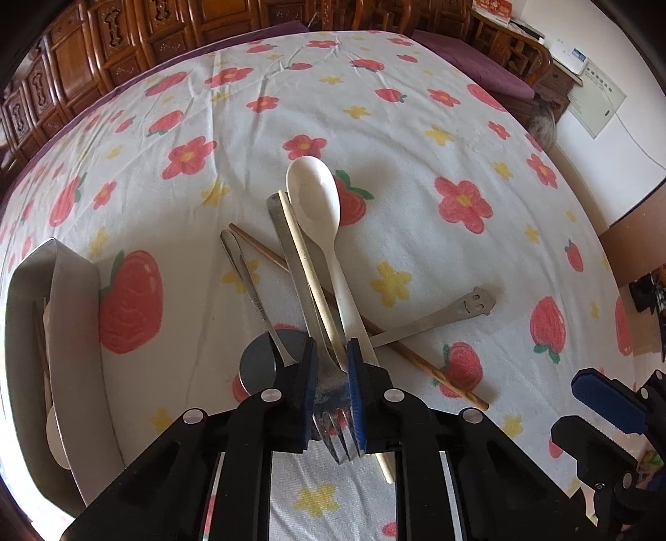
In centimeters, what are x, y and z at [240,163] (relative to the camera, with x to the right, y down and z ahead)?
(-7.5, -9.7, 18.3)

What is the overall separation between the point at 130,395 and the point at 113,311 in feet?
0.211

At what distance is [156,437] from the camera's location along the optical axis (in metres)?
0.114

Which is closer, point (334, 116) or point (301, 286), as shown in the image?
point (301, 286)

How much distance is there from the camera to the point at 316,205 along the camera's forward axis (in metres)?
0.161

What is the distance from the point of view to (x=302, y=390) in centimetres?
8.5

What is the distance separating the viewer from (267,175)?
0.179 meters

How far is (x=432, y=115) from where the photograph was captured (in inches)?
8.66

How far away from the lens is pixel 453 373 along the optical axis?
13.7 cm

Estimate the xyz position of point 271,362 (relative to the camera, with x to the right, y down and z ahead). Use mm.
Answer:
(-32, 41, 126)

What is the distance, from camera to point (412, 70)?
265mm

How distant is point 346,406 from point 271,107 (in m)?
0.271

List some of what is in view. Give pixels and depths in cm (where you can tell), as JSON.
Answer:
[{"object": "brown chopstick", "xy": [441, 375], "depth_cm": 13.6}, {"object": "grey tray", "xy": [71, 291]}, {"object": "metal fork", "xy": [338, 433], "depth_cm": 12.2}, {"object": "white spoon", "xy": [316, 200], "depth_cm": 16.1}, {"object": "pale chopstick", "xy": [306, 266], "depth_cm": 14.6}, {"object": "metal spoon", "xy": [254, 294], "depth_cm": 14.9}]

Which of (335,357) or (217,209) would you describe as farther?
(217,209)

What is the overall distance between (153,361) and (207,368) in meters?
0.042

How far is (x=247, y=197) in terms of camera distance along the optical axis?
0.564ft

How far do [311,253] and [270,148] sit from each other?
0.107 m

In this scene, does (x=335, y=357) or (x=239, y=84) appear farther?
(x=239, y=84)
